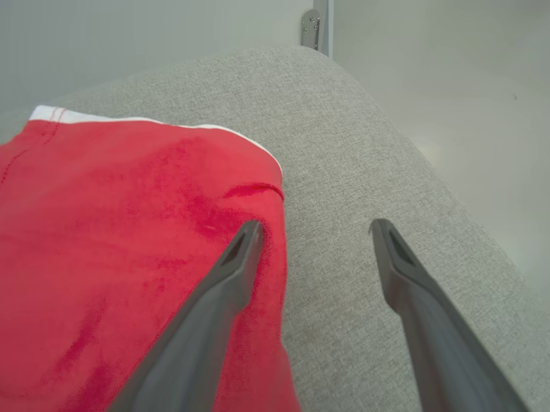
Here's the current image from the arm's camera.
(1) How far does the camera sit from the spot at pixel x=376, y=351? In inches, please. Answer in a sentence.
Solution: Looking through the camera, the spot at pixel x=376, y=351 is about 4.9 in away.
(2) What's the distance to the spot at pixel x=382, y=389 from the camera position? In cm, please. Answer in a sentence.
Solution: Seen from the camera, the spot at pixel x=382, y=389 lies at a depth of 11.9 cm.
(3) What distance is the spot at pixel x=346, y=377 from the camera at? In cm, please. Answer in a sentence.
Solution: In camera coordinates, the spot at pixel x=346, y=377 has a depth of 12.1 cm.
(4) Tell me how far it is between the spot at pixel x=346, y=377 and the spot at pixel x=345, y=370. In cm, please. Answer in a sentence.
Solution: From the spot at pixel x=346, y=377 to the spot at pixel x=345, y=370 it is 0.3 cm.
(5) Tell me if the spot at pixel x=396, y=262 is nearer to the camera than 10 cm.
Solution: Yes
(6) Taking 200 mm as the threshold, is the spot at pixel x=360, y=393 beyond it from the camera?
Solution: No
